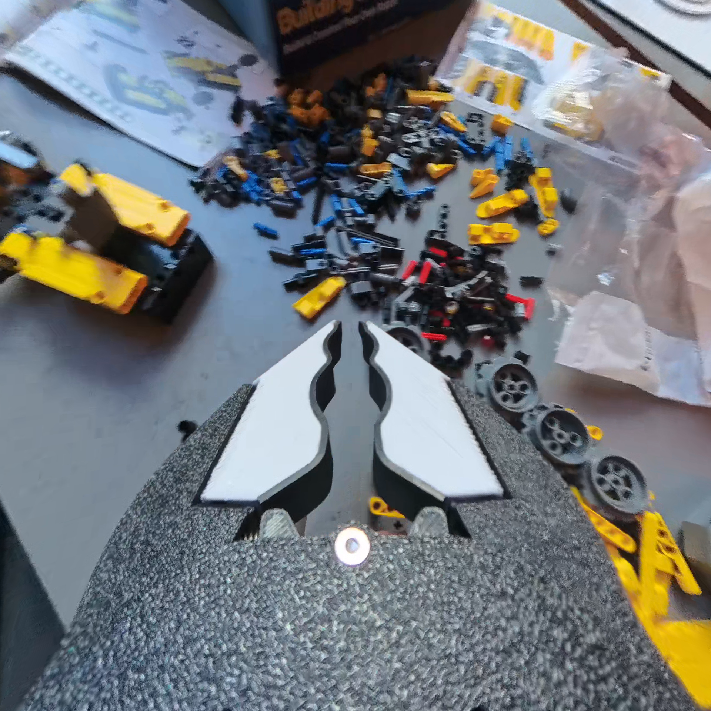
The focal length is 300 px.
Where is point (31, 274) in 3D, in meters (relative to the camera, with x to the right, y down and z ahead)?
(-0.170, -0.043, 0.156)

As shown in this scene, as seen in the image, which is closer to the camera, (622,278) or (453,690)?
(453,690)

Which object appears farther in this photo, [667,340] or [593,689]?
[667,340]

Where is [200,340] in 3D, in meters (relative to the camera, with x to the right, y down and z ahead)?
(-0.098, -0.009, 0.189)

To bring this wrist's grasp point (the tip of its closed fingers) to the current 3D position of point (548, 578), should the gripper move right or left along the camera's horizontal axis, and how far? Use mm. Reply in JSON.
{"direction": "right", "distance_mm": 33}

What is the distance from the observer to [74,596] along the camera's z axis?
0.152 meters

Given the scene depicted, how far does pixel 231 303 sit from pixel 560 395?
0.735 feet

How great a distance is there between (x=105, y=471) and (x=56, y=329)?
0.308 feet

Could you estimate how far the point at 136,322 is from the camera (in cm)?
18.8

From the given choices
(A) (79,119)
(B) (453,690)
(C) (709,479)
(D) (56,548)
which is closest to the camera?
(B) (453,690)

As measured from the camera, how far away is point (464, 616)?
0.143 ft

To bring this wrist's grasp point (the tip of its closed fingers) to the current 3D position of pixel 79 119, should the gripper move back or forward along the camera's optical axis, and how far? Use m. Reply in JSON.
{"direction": "forward", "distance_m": 0.068}

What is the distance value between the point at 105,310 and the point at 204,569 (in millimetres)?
204

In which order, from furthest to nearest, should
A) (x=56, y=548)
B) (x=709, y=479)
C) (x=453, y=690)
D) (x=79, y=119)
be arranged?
(x=79, y=119) > (x=709, y=479) > (x=56, y=548) > (x=453, y=690)

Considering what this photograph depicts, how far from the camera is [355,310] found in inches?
7.91

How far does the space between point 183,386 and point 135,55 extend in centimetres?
26.1

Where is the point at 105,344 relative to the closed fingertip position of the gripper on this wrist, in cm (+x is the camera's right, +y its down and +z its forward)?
(-15.3, 0.7, 3.1)

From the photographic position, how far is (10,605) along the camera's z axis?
0.203m

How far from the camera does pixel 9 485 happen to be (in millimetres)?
162

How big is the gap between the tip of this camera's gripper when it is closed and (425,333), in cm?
6.3

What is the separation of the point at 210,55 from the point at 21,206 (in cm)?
18.6

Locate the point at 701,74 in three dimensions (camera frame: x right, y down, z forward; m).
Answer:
(0.324, -0.264, 0.280)

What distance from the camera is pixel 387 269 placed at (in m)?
0.205

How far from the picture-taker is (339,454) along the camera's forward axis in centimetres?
17.8

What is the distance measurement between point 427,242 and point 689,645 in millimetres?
271

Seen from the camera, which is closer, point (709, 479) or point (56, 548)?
point (56, 548)

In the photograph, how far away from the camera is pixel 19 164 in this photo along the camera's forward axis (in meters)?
0.171
